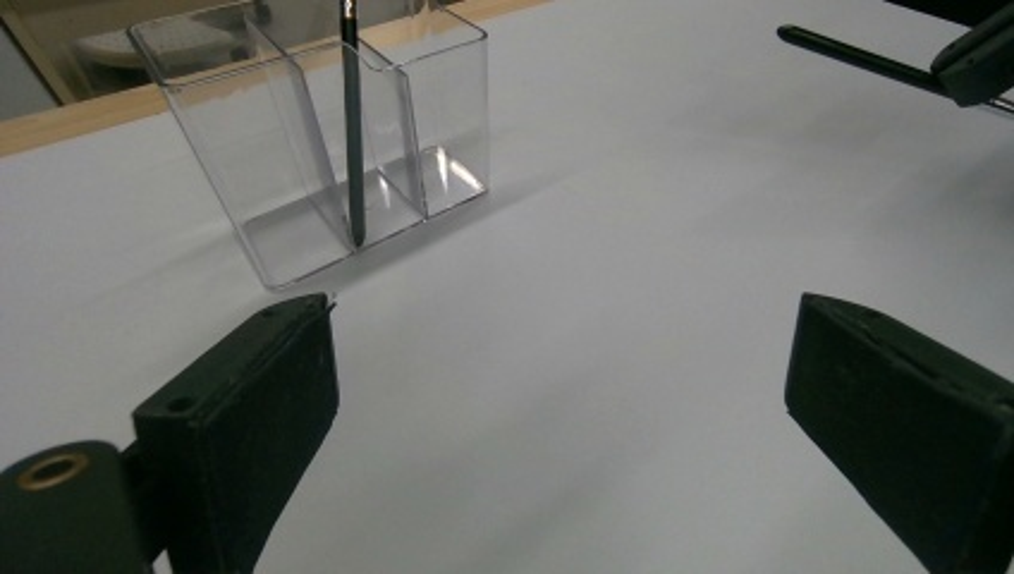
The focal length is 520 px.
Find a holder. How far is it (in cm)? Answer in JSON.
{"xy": [221, 84], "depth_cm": 17.1}
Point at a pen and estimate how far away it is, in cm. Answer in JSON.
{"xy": [350, 75], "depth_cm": 19.6}
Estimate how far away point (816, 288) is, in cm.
24.1
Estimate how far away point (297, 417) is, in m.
0.08
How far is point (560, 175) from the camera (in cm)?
29.9
